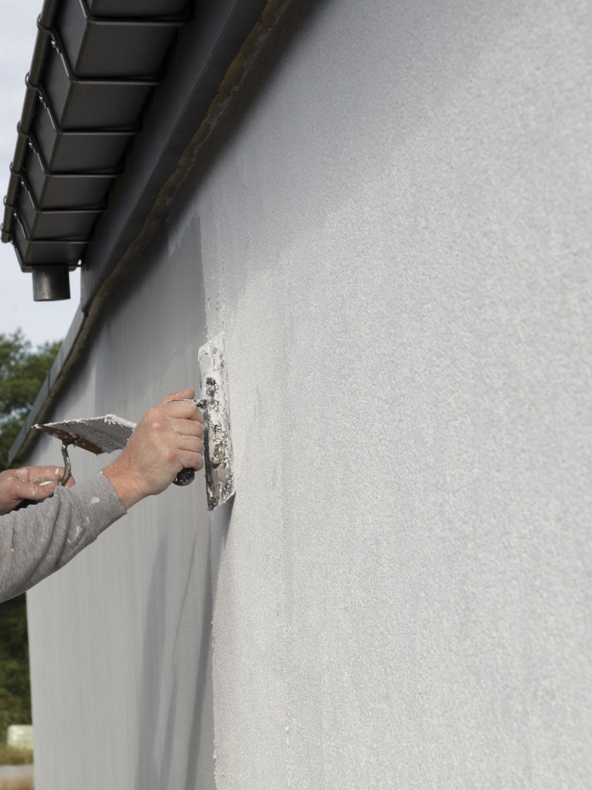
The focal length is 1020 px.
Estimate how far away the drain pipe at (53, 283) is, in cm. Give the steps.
Edges: (32, 283), (69, 283)
Actual span ≈ 17.5 cm
Span in pixels = 69 − 32 = 37 px
Depth = focal length × actual span ÷ span in pixels = 1020 × 17.5 ÷ 37 = 482.4 cm
